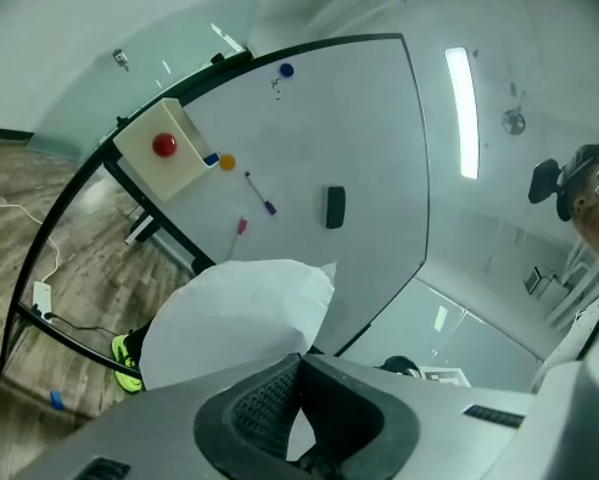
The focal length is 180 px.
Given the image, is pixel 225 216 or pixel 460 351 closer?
pixel 225 216

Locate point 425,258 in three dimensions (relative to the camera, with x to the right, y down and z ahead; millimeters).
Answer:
(824, 103, 1061)

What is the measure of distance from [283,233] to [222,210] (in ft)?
0.517

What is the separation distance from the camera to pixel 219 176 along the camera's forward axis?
341 mm

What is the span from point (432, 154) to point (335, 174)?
179.1 cm

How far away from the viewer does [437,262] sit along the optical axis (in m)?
2.071

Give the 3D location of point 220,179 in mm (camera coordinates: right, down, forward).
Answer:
(-154, -122, 345)

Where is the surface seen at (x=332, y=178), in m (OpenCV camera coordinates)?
(0.087, -0.163, 0.476)

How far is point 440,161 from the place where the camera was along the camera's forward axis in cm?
158.2

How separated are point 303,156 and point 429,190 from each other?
705 millimetres

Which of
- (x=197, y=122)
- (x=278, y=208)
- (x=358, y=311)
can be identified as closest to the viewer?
(x=197, y=122)

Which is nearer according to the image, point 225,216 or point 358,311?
point 225,216

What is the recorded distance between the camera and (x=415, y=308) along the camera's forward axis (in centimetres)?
186.8

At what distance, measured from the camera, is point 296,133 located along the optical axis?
38.6 centimetres

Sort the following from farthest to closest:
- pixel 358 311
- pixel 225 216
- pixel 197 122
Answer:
pixel 358 311
pixel 225 216
pixel 197 122

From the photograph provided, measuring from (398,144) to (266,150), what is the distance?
468 millimetres

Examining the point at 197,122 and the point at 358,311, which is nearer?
the point at 197,122

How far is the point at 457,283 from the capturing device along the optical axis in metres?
1.841

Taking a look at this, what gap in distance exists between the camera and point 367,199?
0.571 m

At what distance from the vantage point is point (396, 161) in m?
0.582

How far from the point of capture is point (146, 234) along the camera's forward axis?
1.776 m

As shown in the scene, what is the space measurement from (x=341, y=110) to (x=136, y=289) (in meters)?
1.856

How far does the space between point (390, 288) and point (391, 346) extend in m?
1.316
